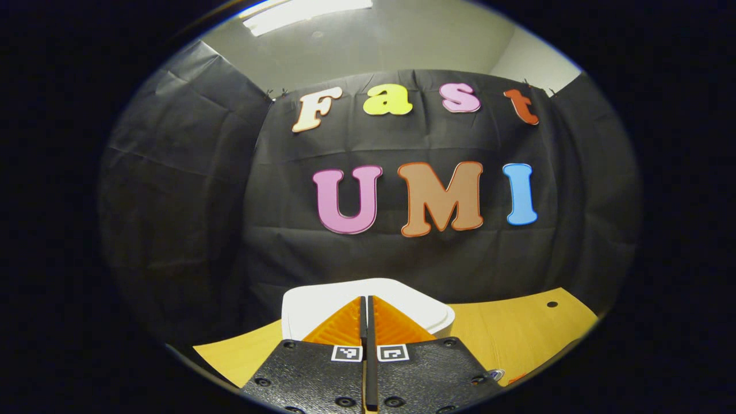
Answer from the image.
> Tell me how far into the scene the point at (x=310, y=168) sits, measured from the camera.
76.8 cm
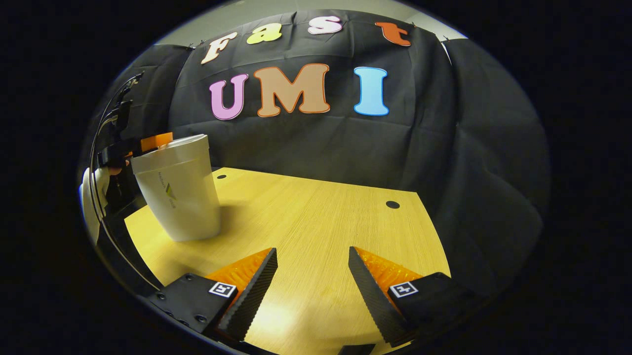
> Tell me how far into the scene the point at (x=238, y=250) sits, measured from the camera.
33.4 cm
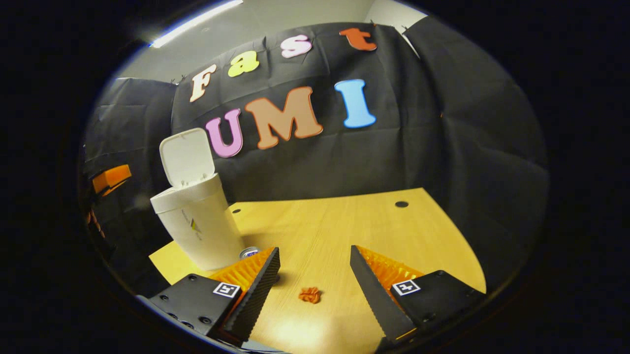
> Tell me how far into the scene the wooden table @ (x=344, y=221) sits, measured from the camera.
52.4 cm
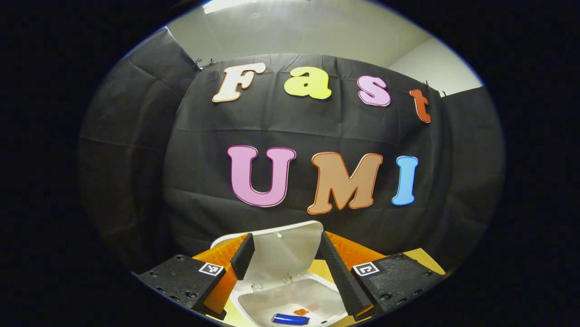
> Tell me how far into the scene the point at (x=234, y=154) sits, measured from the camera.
60.4 cm
